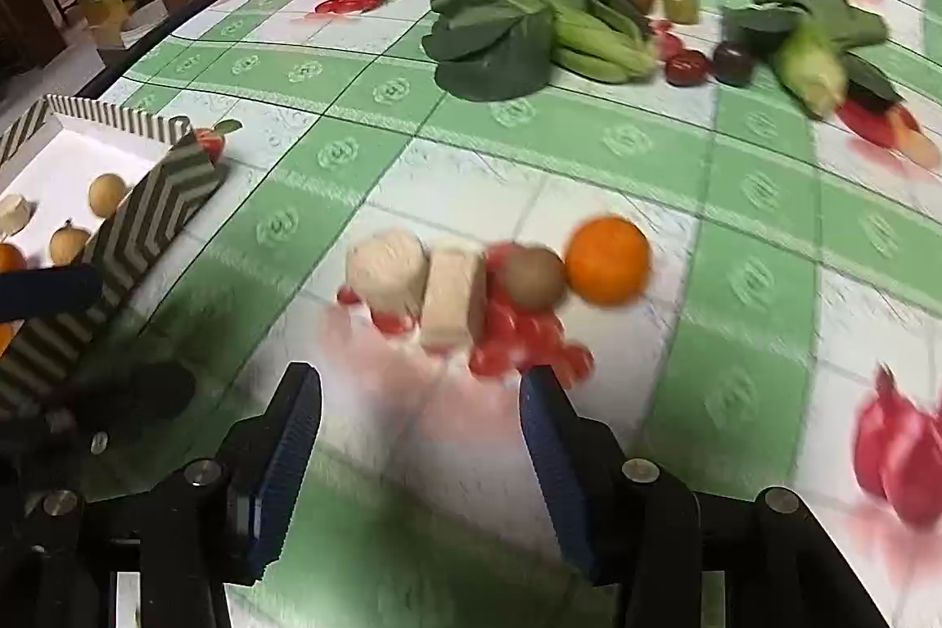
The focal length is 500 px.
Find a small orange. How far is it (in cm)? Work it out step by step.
Position in the image: (606, 256)
Endpoints: (607, 215), (607, 306)
Size in the image = 306 - 215 = 91 px
True size ~ 3.0 cm
Depth = focal length * true size / size in the image = 500 * 3.0 / 91 = 16.5 cm
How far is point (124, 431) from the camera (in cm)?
10.8
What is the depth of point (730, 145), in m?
0.203
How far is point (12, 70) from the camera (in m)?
2.730
